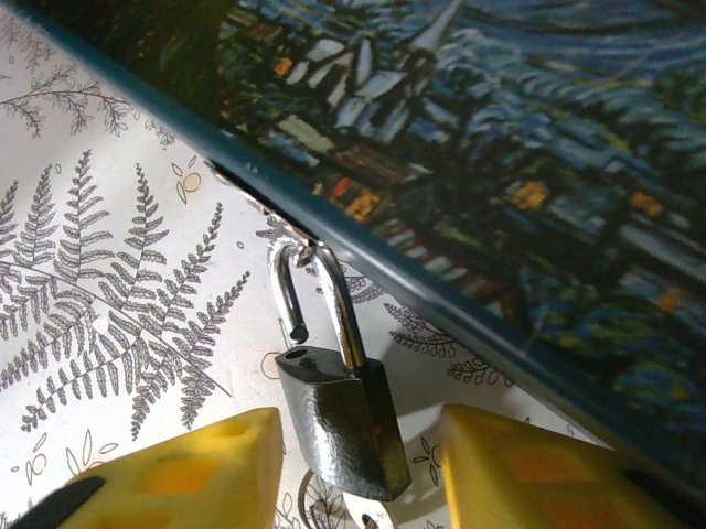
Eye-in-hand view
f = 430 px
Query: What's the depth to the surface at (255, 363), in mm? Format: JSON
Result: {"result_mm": 127}
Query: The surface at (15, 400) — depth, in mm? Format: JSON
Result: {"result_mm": 148}
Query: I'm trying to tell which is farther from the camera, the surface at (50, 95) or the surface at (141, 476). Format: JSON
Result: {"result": "surface at (50, 95)"}
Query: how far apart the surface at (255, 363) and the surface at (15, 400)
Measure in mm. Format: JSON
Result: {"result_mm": 93}
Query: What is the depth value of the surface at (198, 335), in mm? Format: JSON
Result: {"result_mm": 135}
